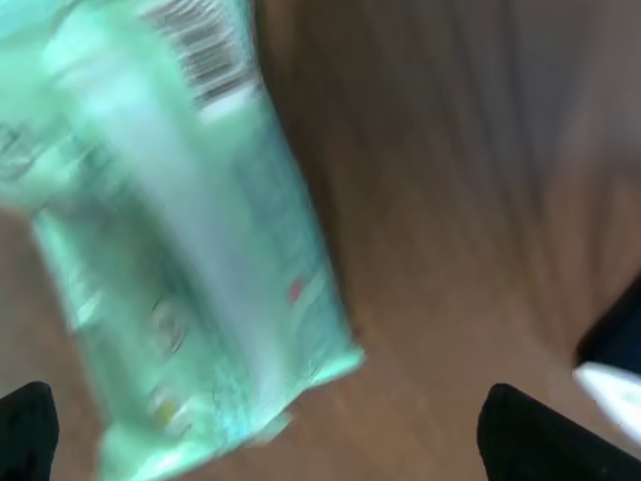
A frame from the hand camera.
Q1. Looking at this photo, what's the depth of the light green packet? Roughly is fine. Reply in plain English.
A1. About 105 mm from the camera.

Q2. Move the end effector until it points at the light green packet — how far in each direction, sideways and vertical? Roughly is fine. Reply in plain English.
A2. The move is 42 mm left and 55 mm up.

